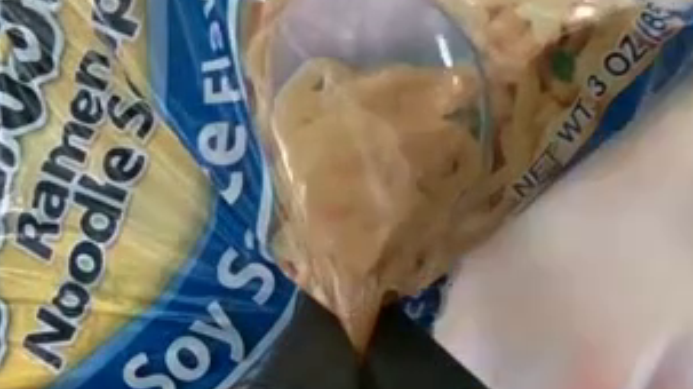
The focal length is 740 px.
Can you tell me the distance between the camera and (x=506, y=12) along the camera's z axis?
3.92 inches

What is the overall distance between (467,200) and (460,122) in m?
0.010

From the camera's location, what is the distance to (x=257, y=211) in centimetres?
11.0

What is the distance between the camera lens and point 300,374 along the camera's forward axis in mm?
77

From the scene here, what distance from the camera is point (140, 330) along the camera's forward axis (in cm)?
11.1

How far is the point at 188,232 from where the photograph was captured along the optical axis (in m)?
0.113

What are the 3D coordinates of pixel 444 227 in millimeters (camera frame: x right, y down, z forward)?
(13, 4, 99)

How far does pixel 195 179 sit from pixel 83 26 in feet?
0.104

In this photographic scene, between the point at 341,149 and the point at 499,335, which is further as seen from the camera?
the point at 499,335

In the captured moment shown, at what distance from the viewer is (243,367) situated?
111 millimetres

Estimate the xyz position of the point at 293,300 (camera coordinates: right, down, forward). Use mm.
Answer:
(-8, 16, 109)

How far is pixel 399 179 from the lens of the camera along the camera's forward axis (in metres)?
0.096

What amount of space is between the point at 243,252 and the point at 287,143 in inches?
0.83

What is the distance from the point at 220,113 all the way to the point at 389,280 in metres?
0.037

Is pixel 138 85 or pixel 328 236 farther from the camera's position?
pixel 138 85

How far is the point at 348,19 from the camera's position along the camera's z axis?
10.2 centimetres

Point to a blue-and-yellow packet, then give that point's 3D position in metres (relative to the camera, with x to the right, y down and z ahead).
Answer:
(275, 126), at (-0.010, -0.009, 0.101)
